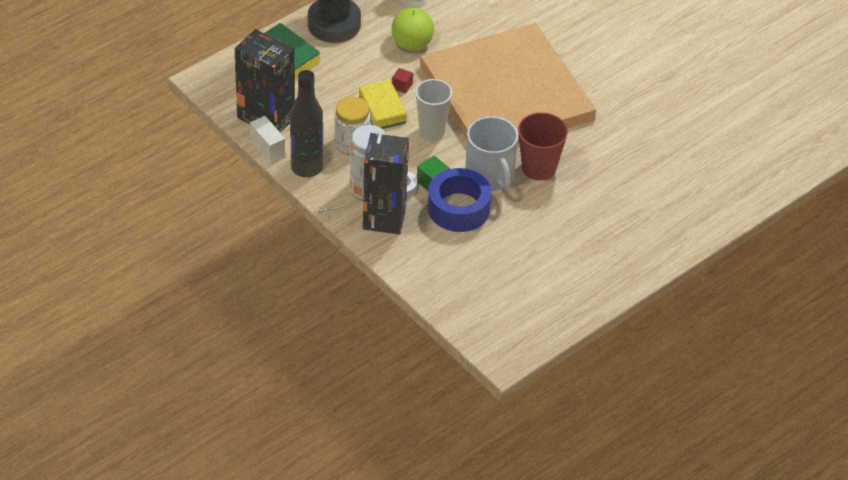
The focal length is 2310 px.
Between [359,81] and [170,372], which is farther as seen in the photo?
[170,372]

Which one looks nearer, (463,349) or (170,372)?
(463,349)

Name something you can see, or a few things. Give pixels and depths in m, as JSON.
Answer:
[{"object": "mug", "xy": [492, 150], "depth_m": 4.288}]

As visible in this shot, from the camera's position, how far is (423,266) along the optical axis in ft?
13.492

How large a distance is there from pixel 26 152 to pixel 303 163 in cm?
129.4

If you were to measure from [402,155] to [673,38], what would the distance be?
76.1cm

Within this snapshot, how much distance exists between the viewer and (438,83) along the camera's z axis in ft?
14.043

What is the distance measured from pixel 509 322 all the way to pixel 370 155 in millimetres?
379

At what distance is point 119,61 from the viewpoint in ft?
18.111

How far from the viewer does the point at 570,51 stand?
4494 mm

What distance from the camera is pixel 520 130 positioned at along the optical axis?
4.222 m

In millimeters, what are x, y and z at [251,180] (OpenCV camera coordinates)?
(-393, -136, 5275)

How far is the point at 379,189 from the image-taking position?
4.080m

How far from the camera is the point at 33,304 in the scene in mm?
5010

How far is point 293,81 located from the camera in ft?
14.008

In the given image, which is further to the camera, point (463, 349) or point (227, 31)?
point (227, 31)

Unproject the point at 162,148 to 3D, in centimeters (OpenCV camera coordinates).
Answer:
(-60.3, -21.1, 533.3)

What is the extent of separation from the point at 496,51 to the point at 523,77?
86 mm
